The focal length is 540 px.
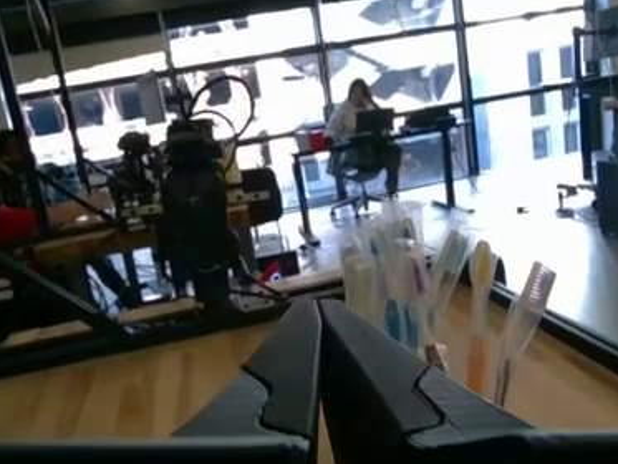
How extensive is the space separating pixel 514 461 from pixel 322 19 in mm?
4633

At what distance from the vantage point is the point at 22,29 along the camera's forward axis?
345.8 cm

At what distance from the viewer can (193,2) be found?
4106 millimetres

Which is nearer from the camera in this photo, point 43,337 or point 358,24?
point 43,337

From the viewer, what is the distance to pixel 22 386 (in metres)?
0.680

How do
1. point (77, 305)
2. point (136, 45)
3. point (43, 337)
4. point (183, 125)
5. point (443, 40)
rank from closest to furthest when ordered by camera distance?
point (183, 125)
point (77, 305)
point (43, 337)
point (136, 45)
point (443, 40)

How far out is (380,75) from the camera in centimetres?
449.8

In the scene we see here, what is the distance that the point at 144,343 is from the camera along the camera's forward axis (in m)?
0.748

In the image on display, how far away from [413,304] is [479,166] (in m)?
4.569

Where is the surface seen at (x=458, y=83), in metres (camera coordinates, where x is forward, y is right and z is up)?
(4.587, 1.236, 1.239)

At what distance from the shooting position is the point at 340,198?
14.386 feet

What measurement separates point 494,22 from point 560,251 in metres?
2.187

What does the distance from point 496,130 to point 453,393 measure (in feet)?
16.143

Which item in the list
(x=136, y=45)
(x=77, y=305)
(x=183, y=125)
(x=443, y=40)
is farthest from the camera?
(x=443, y=40)

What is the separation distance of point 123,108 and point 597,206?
10.476 ft

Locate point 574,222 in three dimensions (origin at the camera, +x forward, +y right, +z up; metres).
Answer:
(3.733, 1.776, 0.062)

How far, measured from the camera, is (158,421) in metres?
0.556

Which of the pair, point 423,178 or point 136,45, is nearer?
point 136,45

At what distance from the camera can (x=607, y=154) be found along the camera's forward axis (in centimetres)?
341.8

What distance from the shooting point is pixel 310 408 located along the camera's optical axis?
0.064 m

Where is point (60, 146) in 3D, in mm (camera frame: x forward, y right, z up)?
(3368, -1598, 549)

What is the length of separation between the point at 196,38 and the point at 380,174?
1.807 metres

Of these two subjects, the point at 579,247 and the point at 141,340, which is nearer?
the point at 141,340
